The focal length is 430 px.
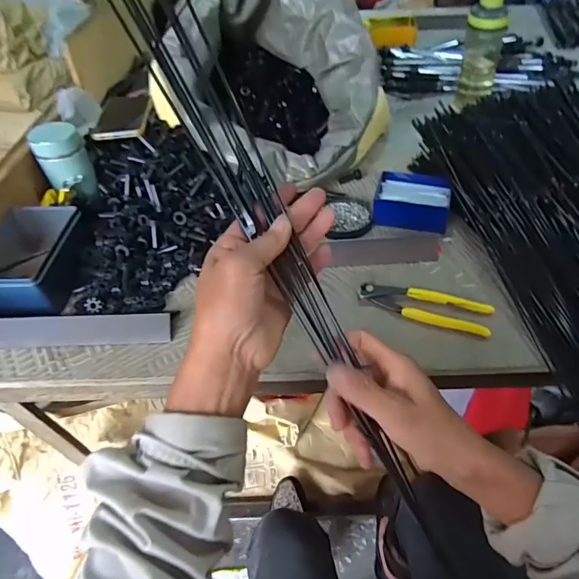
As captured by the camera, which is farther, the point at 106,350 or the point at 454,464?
the point at 106,350

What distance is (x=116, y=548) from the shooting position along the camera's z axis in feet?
0.79

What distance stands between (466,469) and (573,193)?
0.43 metres

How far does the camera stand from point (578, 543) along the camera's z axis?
25.5 centimetres

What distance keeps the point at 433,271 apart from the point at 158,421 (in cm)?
43.4

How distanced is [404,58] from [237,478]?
1.01m

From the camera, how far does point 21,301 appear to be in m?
0.57

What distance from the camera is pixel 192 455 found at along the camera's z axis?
0.835 feet

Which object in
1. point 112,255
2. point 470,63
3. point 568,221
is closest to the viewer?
point 568,221

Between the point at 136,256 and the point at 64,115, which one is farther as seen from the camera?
the point at 64,115

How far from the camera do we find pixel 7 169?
671 mm

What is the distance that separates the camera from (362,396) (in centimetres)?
28.3

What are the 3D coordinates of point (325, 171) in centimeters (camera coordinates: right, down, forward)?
(6.0, -18.2, 69.3)

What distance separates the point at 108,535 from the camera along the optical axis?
0.24 meters

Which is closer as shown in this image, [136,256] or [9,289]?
[9,289]

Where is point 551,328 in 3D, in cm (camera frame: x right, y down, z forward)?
(30.8, 4.6, 47.2)

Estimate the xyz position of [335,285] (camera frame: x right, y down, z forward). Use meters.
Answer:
(0.063, -0.004, 0.573)

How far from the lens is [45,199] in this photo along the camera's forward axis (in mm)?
719

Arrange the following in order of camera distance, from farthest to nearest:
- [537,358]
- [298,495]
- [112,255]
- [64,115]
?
[298,495]
[64,115]
[112,255]
[537,358]

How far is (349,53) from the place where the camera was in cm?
68.4

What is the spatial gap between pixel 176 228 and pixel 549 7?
137.4cm

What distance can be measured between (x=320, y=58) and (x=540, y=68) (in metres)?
0.52

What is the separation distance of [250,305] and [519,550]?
0.26 metres
